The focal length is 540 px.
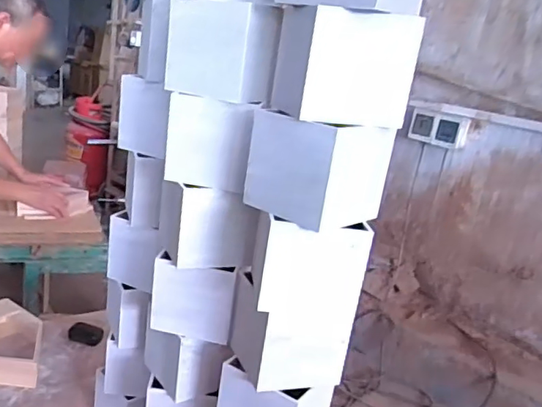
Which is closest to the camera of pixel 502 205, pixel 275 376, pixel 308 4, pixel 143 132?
pixel 308 4

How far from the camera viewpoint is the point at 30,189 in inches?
66.72

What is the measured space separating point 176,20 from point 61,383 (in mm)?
787

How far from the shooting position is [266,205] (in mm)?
598

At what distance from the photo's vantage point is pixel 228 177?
0.674 metres

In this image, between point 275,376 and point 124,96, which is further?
point 124,96

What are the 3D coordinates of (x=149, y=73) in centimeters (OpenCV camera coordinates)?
(-17.3, -18.4, 75.9)

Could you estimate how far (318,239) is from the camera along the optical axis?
1.962 feet

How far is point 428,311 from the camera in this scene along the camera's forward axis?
2662 mm

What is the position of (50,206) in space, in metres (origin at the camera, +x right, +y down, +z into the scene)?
(-0.737, 0.010, 1.729)

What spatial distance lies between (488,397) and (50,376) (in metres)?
1.829

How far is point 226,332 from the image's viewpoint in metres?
0.719

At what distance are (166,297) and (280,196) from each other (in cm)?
24.1

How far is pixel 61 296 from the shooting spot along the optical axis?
8.434ft

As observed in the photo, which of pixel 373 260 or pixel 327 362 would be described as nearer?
pixel 327 362

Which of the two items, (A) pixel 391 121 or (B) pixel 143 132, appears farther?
(B) pixel 143 132

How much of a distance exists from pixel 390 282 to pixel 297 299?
2295 mm

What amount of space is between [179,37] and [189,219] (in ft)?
0.722

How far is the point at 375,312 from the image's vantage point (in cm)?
258.1

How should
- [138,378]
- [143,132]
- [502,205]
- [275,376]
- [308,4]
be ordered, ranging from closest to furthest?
[308,4], [275,376], [143,132], [138,378], [502,205]

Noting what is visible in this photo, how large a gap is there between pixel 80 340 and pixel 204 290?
639mm

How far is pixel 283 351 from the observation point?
0.631 m

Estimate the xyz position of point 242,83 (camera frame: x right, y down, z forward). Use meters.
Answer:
(-0.034, -0.138, 0.632)
